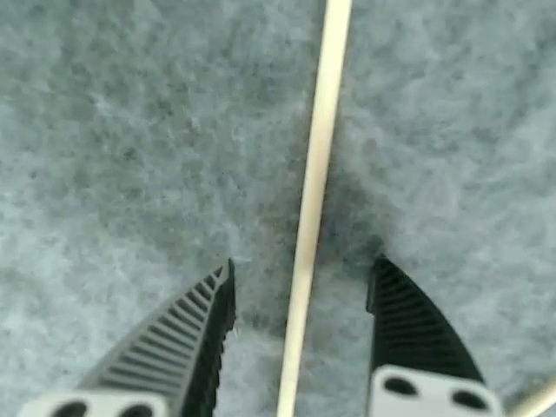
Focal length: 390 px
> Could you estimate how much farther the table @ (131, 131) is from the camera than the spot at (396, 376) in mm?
37
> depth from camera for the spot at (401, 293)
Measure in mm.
105
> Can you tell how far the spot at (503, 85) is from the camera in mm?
99
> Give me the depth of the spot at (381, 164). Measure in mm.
110
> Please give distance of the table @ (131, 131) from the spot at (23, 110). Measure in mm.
30
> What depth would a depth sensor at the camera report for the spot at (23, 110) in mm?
109
